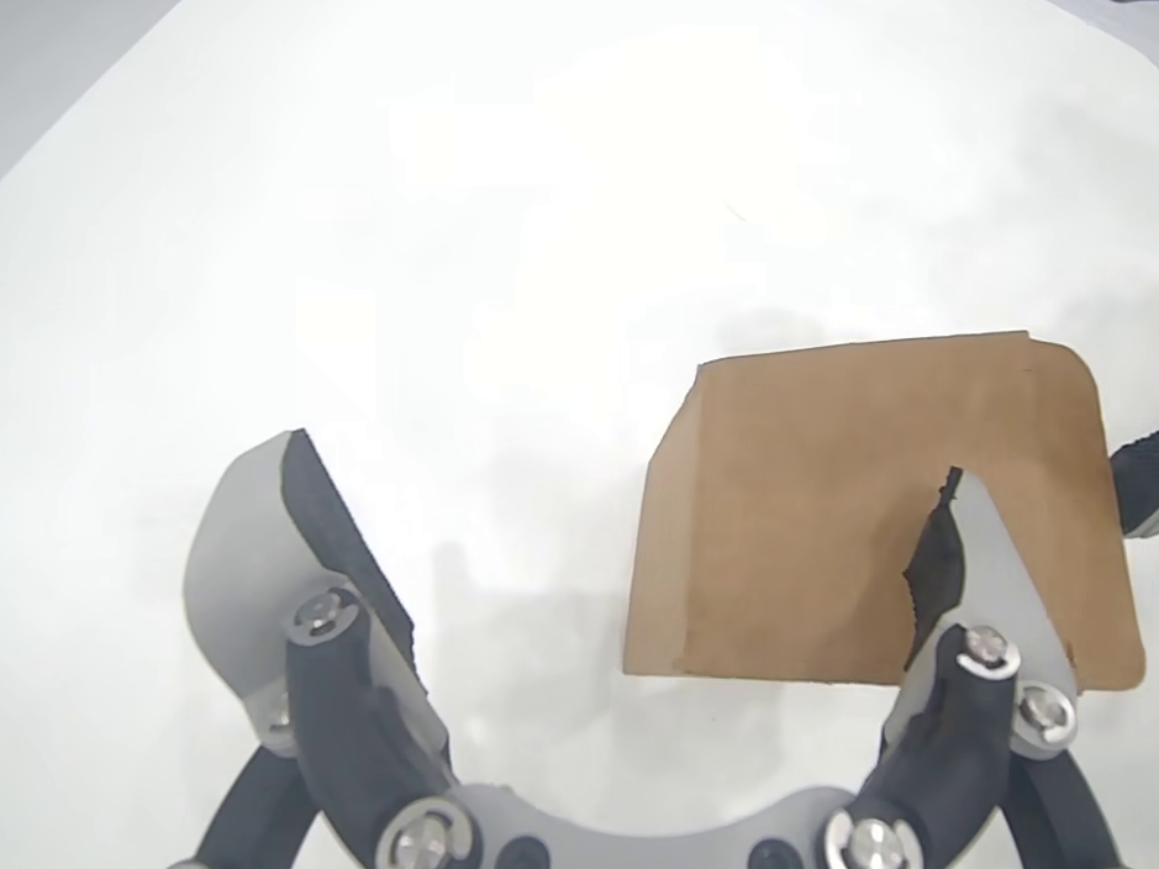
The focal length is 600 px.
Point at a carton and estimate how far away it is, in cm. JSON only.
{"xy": [812, 482], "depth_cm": 13.9}
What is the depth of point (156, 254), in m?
0.220
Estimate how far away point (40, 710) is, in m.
0.164
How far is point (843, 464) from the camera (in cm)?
13.9
